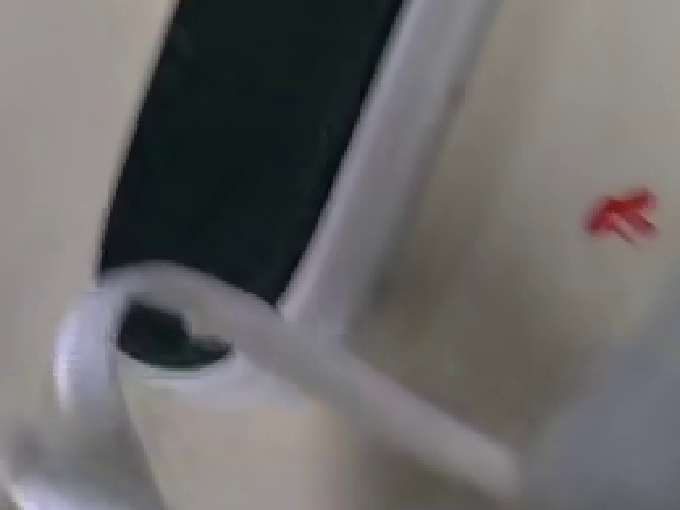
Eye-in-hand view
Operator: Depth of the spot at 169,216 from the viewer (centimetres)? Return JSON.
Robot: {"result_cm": 23.2}
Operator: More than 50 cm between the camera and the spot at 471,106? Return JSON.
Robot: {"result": false}
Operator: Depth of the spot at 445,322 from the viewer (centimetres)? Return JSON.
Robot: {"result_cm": 20.6}
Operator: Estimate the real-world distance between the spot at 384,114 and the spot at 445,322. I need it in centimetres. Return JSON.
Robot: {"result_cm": 4.2}
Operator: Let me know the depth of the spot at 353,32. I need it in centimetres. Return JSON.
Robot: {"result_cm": 21.0}
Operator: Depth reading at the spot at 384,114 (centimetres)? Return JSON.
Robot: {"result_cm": 20.4}
